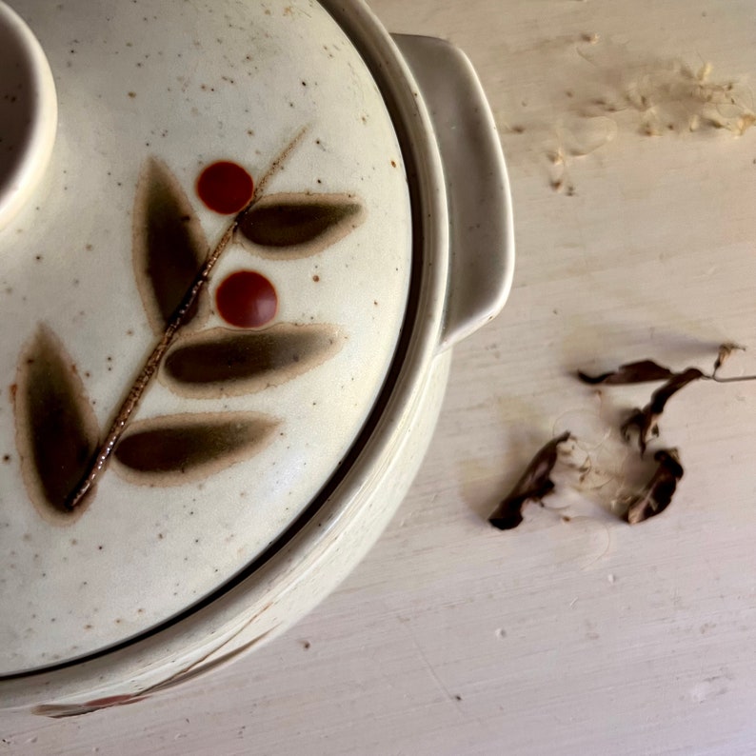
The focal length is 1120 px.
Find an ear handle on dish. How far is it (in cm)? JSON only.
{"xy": [467, 186], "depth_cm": 28.0}
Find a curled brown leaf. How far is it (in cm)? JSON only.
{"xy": [528, 486], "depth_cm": 37.4}
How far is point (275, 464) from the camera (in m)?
0.23
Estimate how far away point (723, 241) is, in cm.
39.0
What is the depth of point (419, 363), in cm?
25.0
